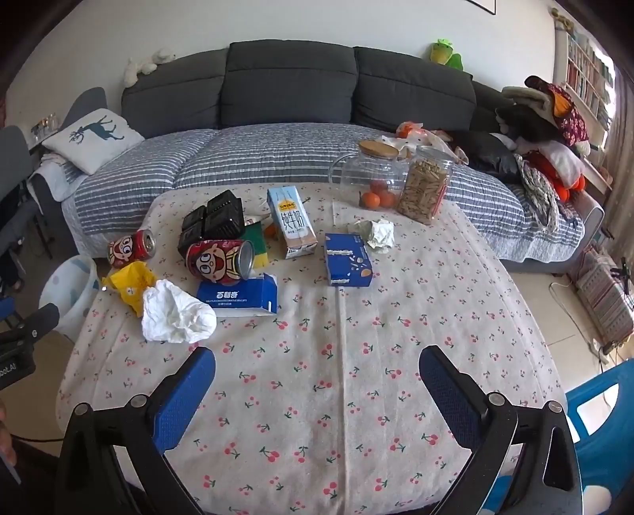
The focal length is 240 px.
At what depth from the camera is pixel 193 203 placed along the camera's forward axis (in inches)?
18.59

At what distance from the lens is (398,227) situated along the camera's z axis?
44.7cm

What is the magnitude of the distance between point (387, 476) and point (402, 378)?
0.357ft

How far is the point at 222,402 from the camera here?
211 millimetres

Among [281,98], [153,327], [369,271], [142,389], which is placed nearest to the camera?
[142,389]

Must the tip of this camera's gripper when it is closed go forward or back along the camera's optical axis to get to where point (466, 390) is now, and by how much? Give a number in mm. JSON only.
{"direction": "back", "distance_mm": 59}

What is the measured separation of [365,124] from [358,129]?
12.9 centimetres

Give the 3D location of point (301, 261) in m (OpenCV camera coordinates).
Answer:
(-0.025, -0.027, 0.369)

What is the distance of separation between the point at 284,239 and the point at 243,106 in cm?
84.5

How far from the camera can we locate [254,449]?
181 millimetres

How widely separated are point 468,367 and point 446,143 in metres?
0.88

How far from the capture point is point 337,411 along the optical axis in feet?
0.70

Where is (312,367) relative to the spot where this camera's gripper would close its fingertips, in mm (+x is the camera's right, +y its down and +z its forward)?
(-7, 58, 120)

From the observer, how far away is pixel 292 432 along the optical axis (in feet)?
0.65

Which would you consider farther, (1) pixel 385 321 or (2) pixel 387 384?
(1) pixel 385 321

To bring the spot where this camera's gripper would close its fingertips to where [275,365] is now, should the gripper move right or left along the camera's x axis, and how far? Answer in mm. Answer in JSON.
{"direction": "left", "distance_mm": 47}

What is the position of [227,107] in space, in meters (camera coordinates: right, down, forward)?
(-0.387, -0.731, 0.800)

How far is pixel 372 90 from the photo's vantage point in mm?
806

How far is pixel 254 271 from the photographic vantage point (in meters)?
0.35

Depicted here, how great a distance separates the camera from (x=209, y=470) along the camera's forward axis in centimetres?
15.8

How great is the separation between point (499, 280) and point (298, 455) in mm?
443

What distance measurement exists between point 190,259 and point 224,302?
0.08 m

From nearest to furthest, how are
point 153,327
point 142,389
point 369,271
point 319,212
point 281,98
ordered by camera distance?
1. point 142,389
2. point 153,327
3. point 369,271
4. point 319,212
5. point 281,98

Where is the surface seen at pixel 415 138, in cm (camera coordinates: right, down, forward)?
(34.8, -50.6, 72.7)

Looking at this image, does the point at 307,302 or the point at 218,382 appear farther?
the point at 307,302

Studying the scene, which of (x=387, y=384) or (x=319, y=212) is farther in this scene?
(x=319, y=212)

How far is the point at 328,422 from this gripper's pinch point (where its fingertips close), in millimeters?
127
